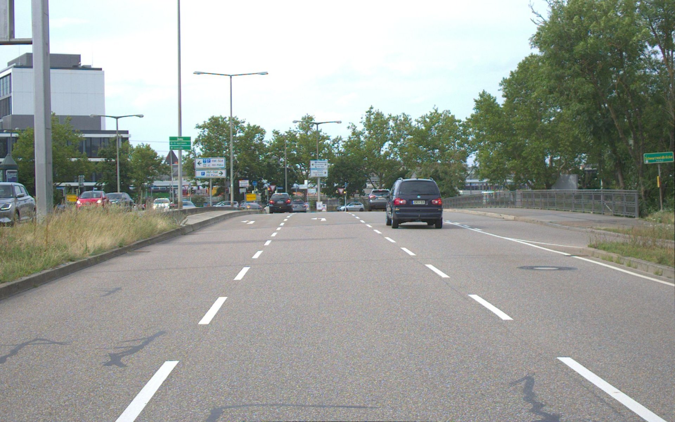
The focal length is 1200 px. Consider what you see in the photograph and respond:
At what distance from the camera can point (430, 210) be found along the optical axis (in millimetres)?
40308

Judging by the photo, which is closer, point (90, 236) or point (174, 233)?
point (90, 236)

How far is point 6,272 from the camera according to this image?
19275 mm

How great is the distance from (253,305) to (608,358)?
579cm

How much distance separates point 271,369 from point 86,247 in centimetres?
1486

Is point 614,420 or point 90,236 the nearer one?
point 614,420

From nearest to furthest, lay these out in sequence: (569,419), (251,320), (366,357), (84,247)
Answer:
(569,419) < (366,357) < (251,320) < (84,247)

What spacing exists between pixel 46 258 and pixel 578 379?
45.3ft

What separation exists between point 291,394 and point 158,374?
1464 millimetres

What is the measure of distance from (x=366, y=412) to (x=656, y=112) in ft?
136

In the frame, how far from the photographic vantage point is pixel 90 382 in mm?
9444

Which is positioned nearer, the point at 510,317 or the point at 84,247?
the point at 510,317

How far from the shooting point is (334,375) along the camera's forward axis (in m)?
9.64

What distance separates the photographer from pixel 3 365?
10443 mm

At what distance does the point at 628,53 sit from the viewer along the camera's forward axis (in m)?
44.9

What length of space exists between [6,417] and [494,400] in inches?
131

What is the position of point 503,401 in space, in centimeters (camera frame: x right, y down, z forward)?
(118, 136, 846)

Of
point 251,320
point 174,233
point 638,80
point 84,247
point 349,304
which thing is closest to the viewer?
point 251,320

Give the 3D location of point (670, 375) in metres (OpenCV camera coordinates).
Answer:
(2.67, 1.33, 9.58)

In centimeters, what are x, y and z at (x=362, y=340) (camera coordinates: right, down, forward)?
(27, 130, 1176)

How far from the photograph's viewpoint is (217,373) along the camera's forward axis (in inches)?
384

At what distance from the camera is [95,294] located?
1754 centimetres

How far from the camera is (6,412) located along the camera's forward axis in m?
8.20
